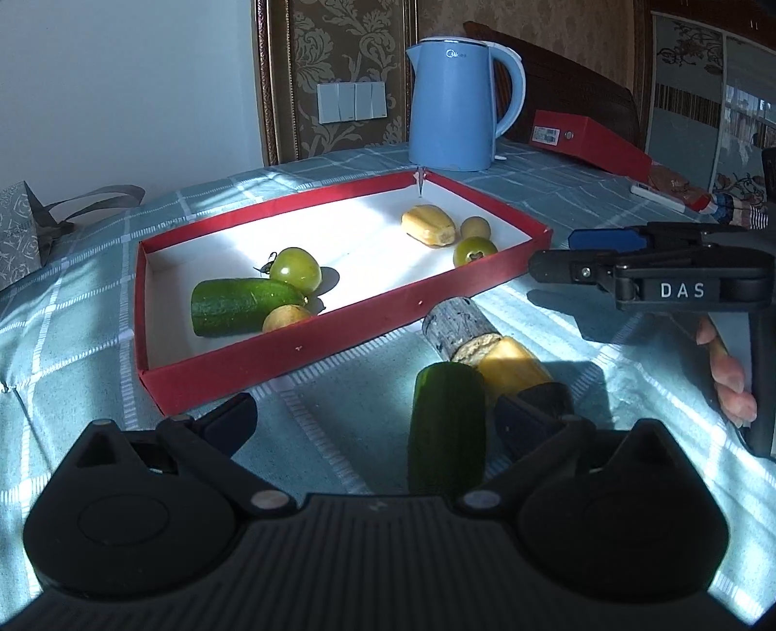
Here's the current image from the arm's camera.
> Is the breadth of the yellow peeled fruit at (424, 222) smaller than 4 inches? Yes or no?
yes
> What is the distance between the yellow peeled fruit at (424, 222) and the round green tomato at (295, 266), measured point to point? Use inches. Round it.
5 inches
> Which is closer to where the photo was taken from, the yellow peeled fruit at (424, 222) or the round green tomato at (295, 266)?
the round green tomato
